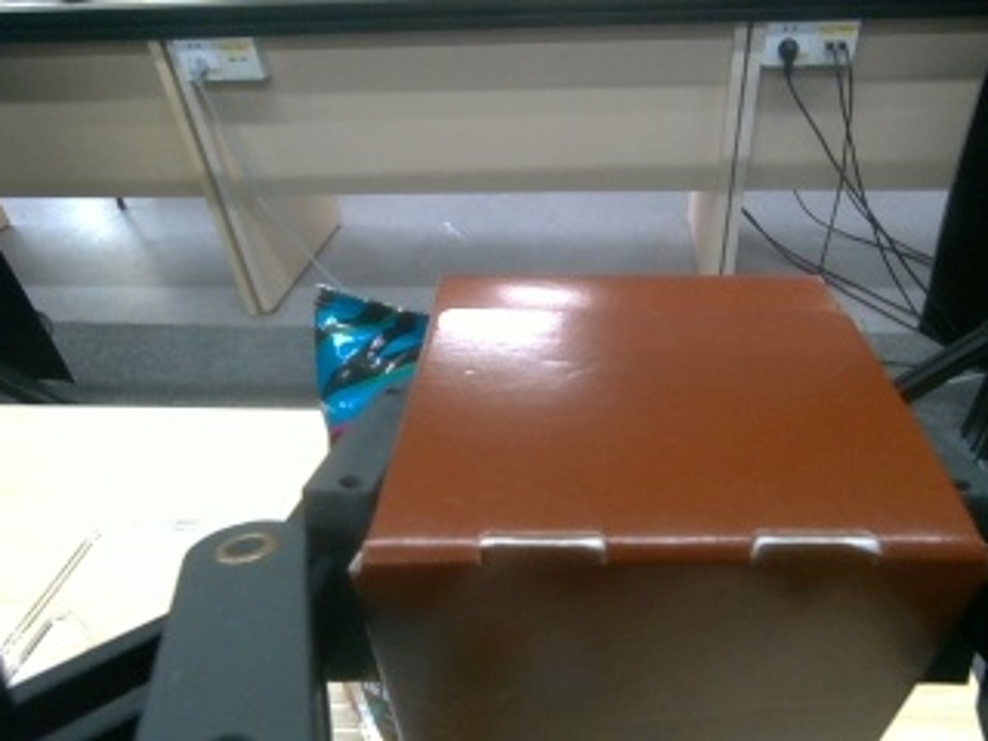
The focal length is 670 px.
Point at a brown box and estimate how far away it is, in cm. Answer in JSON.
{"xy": [668, 449], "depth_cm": 7.2}
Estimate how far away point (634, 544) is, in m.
0.063
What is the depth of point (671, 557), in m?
0.063
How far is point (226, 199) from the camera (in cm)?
154.1
